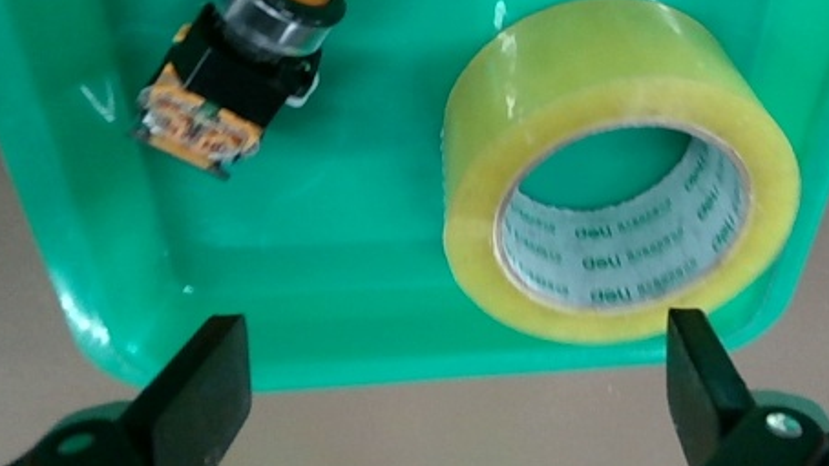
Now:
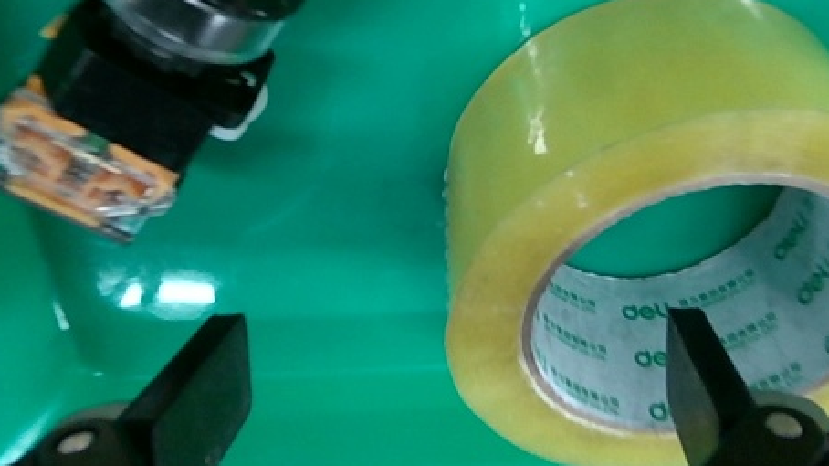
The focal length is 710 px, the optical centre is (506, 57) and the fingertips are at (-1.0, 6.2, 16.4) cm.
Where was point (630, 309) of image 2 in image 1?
[581, 231]
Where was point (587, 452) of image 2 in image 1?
[546, 324]
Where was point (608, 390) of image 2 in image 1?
[561, 281]
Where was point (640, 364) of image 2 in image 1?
[585, 267]
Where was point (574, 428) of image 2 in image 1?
[536, 306]
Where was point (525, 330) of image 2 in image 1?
[497, 231]
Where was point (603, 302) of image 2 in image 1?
[561, 226]
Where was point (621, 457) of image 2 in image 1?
[571, 329]
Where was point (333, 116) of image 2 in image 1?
[362, 90]
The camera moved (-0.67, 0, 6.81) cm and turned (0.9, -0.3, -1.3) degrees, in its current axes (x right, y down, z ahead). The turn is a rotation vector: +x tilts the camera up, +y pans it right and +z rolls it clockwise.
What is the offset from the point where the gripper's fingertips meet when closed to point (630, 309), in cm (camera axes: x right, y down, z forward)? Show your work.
Same point in image 1: (581, 231)
Lens distortion: small
Without the rotation = (581, 231) rotated by (-0.9, 0.3, 1.3) degrees = (581, 245)
Parallax in y = 245 - 309 = -64 px
Pixels from centre = 245 - 57 = 188 px
Depth = (focal length × move down - pixels from centre × move ahead) / parallax = (710 × 0 - 188 × 6.81) / (-64) = (0 - 1280.28) / (-64) = -1280.28 / (-64) = 20.0 cm
Right of the camera = (x - centre x) × depth / focal length = (630 - 506) × 20.0 / 710 = 3.5 cm
Down from the camera = (y - centre y) × depth / focal length = (309 - 57) × 20.0 / 710 = 7.1 cm
From the fingertips = (right, down, depth) - fingertips = (3.5, 7.1, 20.0) - (-1.0, 6.2, 16.4) = (4.5, 0.9, 3.6) cm
Between the fingers? no
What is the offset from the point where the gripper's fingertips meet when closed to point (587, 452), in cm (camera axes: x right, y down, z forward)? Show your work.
Same point in image 1: (546, 324)
Lens distortion: small
Without the rotation = (546, 324) rotated by (-0.9, 0.3, 1.3) degrees = (544, 338)
Parallax in y = 338 - 452 = -114 px
Pixels from centre = 338 - 57 = 281 px
Depth = (focal length × move down - pixels from centre × move ahead) / parallax = (710 × 0 - 281 × 6.81) / (-114) = (0 - 1913.61) / (-114) = -1913.61 / (-114) = 16.8 cm
Right of the camera = (x - centre x) × depth / focal length = (587 - 506) × 16.8 / 710 = 1.9 cm
Down from the camera = (y - centre y) × depth / focal length = (452 - 57) × 16.8 / 710 = 9.3 cm
From the fingertips = (right, down, depth) - fingertips = (1.9, 9.3, 16.8) - (-1.0, 6.2, 16.4) = (2.9, 3.1, 0.4) cm
Between the fingers? no
